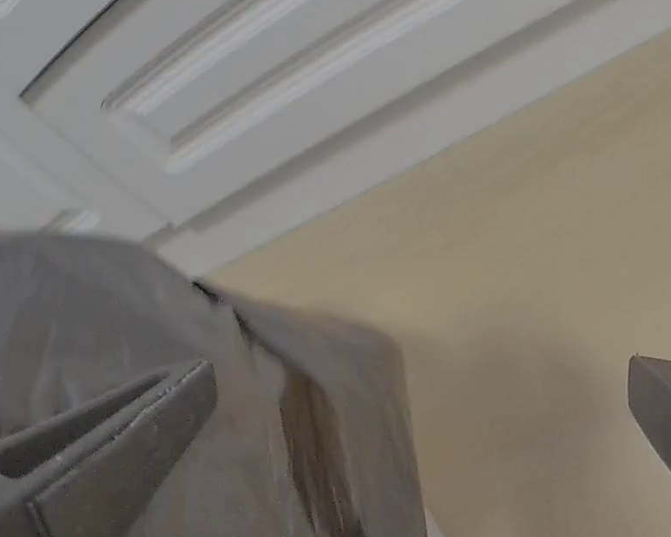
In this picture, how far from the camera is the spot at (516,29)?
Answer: 27.9 cm.
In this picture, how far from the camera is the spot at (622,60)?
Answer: 30.4 cm.
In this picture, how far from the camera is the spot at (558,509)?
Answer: 21.2 cm.
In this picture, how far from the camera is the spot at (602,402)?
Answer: 22.1 cm.
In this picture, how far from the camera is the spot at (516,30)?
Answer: 28.1 cm.
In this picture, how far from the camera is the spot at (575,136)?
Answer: 30.6 cm.
